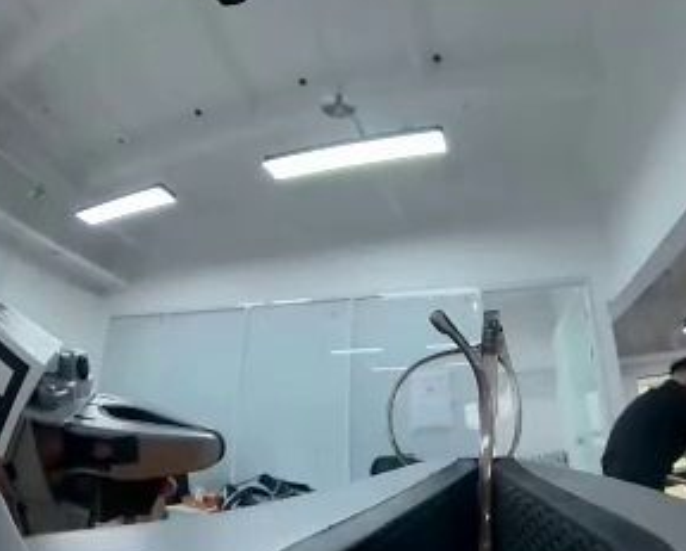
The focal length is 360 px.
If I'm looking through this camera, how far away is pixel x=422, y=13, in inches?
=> 80.3in
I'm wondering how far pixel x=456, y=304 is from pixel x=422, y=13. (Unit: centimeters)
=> 214.4cm
